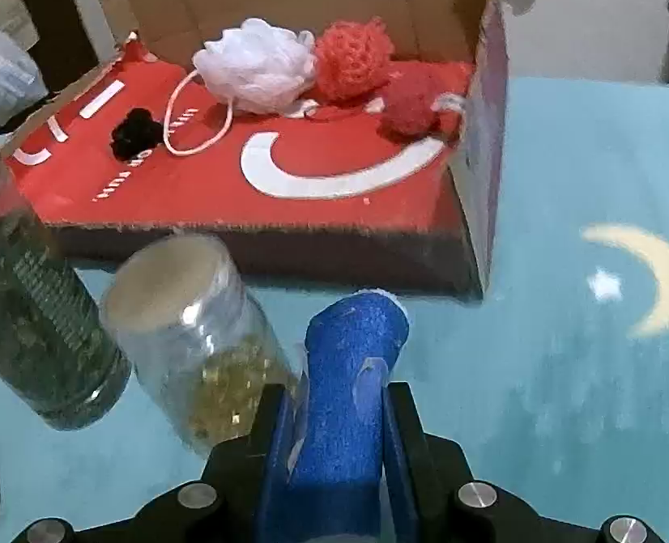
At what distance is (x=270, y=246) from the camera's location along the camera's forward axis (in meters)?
0.202

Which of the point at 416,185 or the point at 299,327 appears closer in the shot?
the point at 299,327

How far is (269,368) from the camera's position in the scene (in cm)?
14.1

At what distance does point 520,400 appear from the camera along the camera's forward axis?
157mm

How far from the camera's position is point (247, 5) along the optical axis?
1.272 feet

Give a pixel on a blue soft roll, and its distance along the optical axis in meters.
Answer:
(347, 396), 0.117 meters

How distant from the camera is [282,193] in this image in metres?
0.277

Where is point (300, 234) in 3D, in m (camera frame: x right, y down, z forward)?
(-0.013, -0.014, 0.187)

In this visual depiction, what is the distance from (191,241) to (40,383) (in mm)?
100

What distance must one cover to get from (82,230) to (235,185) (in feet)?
0.318

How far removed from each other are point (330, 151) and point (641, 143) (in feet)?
0.624

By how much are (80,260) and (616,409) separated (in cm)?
29.3

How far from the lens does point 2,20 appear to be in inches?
43.56

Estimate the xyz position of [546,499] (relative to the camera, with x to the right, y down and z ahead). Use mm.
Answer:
(64, 68, 129)

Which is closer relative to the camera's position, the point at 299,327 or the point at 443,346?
the point at 443,346

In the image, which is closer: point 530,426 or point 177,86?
point 530,426

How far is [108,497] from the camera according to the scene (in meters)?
0.162

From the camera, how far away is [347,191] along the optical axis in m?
0.265
